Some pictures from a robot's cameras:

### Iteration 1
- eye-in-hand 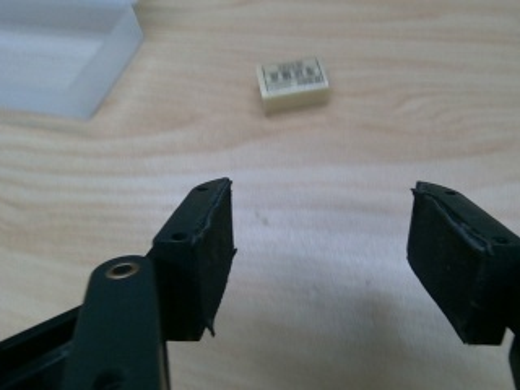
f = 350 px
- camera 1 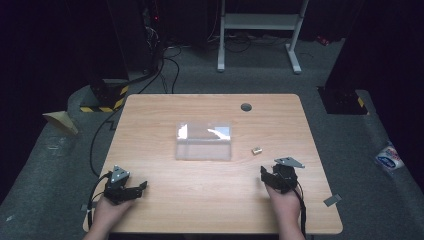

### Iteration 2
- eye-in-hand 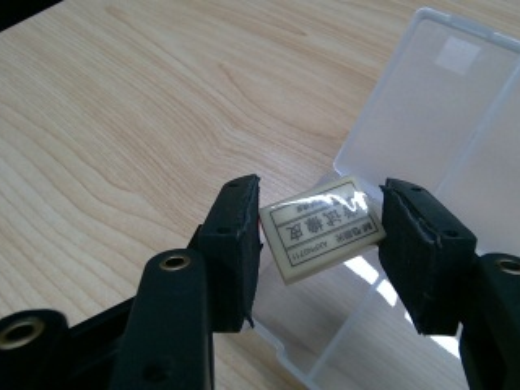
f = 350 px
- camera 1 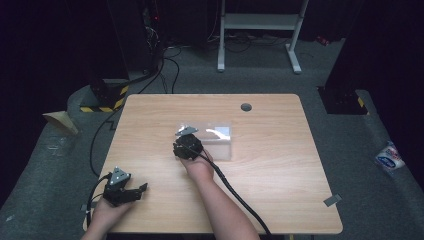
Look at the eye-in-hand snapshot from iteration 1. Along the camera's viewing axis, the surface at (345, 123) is 0.16 m out.
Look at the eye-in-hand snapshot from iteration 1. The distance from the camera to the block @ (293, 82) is 0.17 m.
